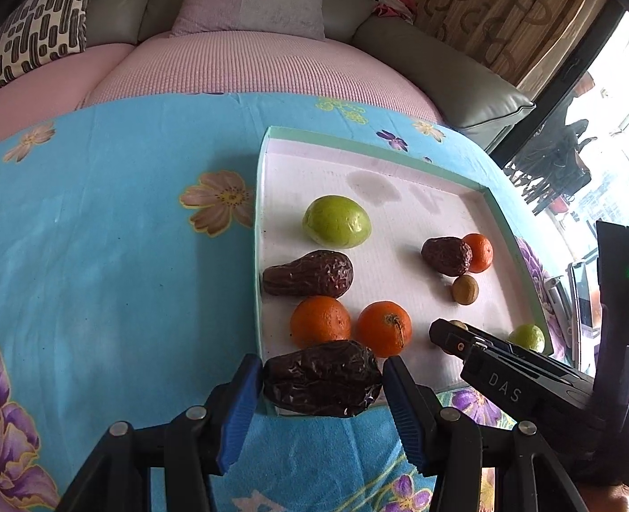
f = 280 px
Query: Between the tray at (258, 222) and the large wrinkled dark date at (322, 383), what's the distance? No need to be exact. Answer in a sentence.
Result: Between the tray at (258, 222) and the large wrinkled dark date at (322, 383), the distance is 11 centimeters.
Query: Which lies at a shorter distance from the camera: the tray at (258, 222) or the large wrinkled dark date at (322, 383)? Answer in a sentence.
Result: Looking at the tray at (258, 222) and the large wrinkled dark date at (322, 383), the camera sits closer to the large wrinkled dark date.
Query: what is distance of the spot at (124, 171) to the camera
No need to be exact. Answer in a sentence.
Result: The spot at (124, 171) lies at roughly 20 centimeters from the camera.
